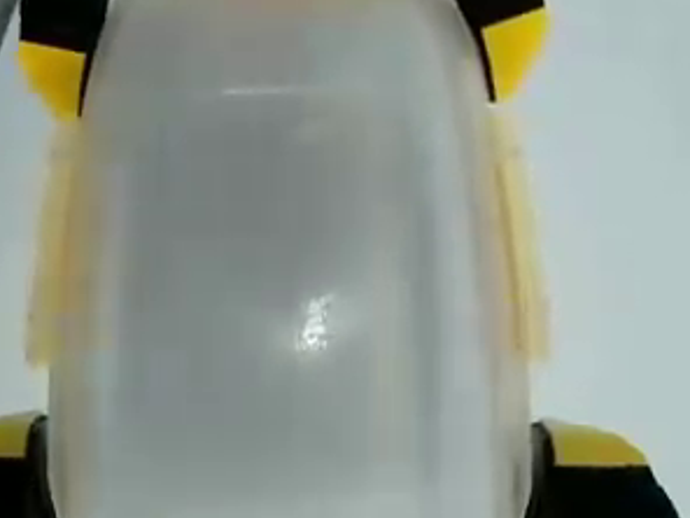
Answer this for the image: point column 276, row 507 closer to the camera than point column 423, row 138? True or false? True
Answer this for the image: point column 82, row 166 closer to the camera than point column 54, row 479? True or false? False
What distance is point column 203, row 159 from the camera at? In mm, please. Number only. 108
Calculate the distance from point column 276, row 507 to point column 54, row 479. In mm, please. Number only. 48
